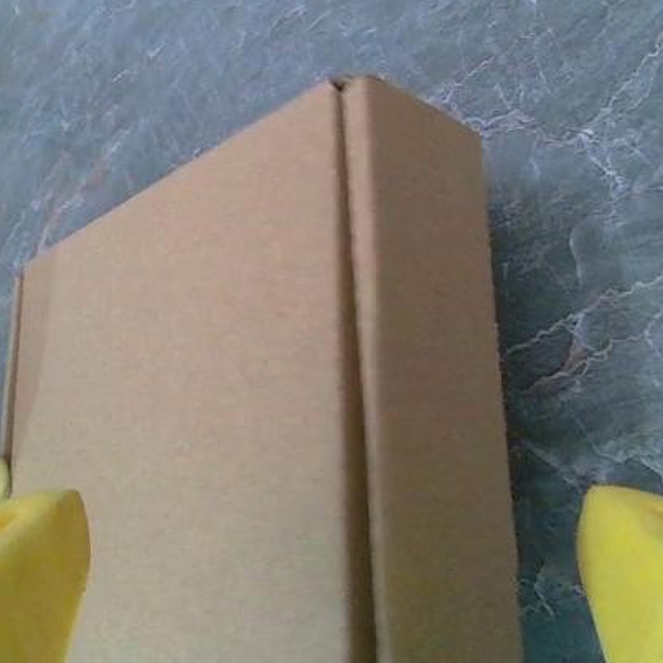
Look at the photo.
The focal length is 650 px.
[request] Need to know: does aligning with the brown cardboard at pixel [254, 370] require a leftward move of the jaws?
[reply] Yes
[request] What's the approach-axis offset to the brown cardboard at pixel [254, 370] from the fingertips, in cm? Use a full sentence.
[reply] Looking down the gripper's axis, the fingertips are behind the brown cardboard at pixel [254, 370] by 4.0 centimeters.
